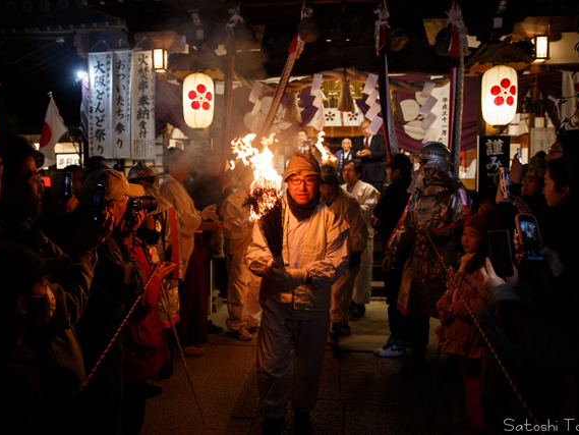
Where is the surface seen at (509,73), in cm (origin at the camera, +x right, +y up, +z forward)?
(412, 269, 777)

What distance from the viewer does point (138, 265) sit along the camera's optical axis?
130 inches

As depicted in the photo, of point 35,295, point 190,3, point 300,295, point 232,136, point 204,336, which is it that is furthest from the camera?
point 232,136

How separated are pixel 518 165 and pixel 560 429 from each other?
3747mm

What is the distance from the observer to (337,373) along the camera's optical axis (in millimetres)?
5098

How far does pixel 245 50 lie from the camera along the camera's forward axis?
780 cm

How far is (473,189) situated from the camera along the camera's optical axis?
1442cm

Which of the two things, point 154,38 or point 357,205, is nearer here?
point 357,205

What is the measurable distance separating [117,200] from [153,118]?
317 inches

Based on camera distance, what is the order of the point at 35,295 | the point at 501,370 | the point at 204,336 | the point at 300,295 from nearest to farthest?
the point at 35,295 → the point at 501,370 → the point at 300,295 → the point at 204,336

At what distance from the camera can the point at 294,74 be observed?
7772 mm

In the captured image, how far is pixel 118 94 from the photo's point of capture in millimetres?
10123

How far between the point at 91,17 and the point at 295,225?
11271 mm

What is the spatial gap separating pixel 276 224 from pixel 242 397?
6.93ft

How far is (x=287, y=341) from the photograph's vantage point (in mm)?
3713

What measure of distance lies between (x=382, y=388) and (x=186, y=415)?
7.11ft

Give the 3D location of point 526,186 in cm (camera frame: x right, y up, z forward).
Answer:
(291, 37, 509)

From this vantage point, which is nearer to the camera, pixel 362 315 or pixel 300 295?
pixel 300 295

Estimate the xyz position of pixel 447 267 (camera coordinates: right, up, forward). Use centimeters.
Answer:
(176, -56, 461)

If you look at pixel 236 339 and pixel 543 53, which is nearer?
pixel 236 339

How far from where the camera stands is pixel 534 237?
2391mm

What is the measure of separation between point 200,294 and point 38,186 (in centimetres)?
372

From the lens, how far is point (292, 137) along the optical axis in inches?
496
